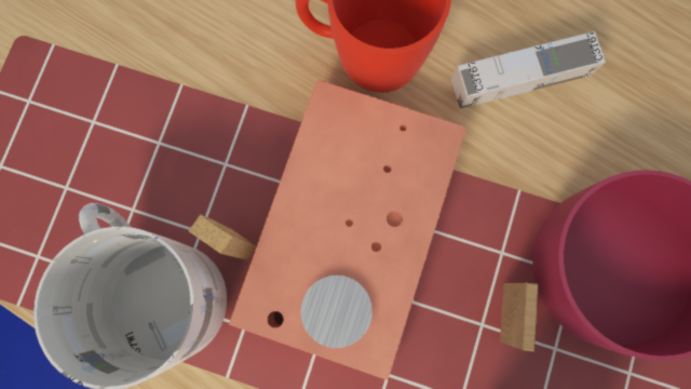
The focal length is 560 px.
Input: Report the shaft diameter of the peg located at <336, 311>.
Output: 5.0 cm.
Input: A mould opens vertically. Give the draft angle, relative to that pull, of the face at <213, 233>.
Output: 90 degrees.
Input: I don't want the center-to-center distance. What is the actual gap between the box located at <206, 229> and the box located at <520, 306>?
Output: 19.6 cm.
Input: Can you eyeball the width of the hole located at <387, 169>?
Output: 0.6 cm.
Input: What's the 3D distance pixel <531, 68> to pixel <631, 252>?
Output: 16.4 cm.
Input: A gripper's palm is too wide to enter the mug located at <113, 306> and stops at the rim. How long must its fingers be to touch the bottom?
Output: 10.2 cm.
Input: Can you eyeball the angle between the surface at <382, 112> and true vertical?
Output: 90 degrees.
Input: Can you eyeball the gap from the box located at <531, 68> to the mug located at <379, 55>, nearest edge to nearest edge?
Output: 2.4 cm.
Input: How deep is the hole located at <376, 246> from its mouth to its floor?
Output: 0.5 cm.
